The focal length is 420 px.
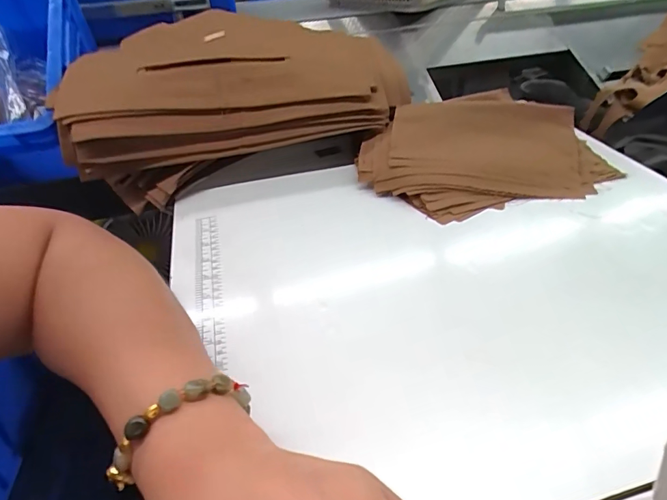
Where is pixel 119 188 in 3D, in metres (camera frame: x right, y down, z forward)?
(-0.247, -0.071, 0.483)

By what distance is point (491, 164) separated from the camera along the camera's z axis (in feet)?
1.489

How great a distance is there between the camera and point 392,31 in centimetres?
92.0

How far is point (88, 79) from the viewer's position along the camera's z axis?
54.7 centimetres

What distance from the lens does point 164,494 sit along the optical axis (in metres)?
0.181

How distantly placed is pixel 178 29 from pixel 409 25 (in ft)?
1.784

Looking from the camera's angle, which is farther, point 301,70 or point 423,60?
point 423,60

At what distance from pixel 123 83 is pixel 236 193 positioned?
0.655 ft

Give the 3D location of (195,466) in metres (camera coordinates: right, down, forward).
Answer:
(-0.061, 0.095, 0.184)

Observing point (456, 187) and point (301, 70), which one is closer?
point (456, 187)

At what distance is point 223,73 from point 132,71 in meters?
0.106

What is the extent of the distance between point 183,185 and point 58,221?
20.9 cm

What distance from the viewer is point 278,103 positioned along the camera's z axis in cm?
48.9

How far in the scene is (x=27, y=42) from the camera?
68.6 cm

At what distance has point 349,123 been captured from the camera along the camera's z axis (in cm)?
50.2

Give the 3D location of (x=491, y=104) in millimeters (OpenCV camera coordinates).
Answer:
(186, -173, 495)

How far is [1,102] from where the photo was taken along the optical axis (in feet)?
1.723

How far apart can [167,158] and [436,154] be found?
11.78 inches

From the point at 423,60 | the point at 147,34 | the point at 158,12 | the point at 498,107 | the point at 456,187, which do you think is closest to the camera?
the point at 456,187

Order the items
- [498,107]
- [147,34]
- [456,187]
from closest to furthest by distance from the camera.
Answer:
1. [456,187]
2. [498,107]
3. [147,34]

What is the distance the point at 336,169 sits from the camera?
0.524 m

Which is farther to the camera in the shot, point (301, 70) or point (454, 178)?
point (301, 70)

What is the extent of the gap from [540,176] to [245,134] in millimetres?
332
